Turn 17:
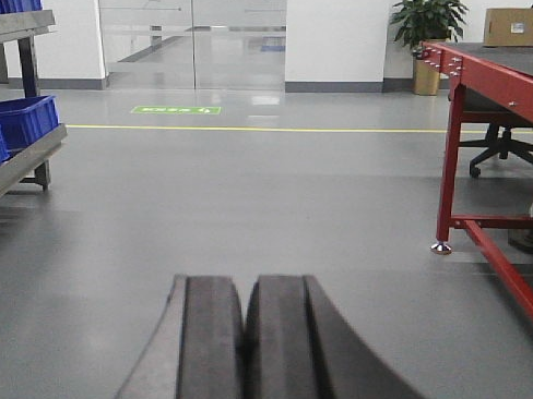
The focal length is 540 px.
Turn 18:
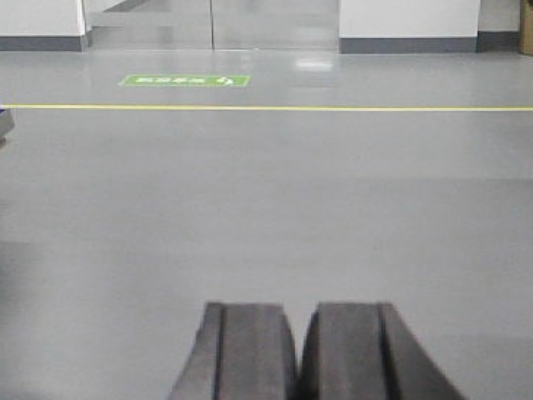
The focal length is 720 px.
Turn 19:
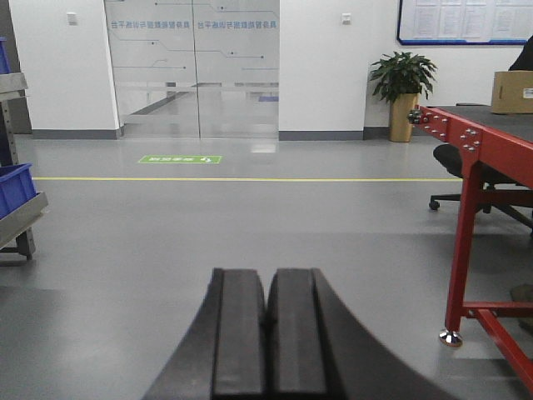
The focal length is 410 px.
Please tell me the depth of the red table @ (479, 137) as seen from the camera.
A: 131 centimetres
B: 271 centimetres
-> A
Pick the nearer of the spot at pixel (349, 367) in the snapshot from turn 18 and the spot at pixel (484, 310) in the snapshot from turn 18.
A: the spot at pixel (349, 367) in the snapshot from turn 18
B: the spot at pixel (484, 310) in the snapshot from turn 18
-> A
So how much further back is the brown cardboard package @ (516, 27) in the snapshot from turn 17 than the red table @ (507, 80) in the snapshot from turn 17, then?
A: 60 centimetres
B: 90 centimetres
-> A
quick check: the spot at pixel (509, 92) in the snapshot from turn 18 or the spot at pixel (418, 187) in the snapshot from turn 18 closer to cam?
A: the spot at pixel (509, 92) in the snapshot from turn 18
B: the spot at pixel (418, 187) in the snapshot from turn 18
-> B
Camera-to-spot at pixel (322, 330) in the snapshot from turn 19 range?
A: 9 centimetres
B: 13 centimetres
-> A
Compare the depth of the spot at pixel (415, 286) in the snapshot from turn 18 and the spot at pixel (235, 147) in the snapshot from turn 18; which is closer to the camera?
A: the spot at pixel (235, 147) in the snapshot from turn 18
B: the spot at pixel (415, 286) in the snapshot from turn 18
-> B
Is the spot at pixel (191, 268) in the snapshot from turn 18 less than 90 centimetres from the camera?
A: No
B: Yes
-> A
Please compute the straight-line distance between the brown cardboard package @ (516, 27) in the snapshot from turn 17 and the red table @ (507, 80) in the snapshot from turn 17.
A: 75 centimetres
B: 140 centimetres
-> A
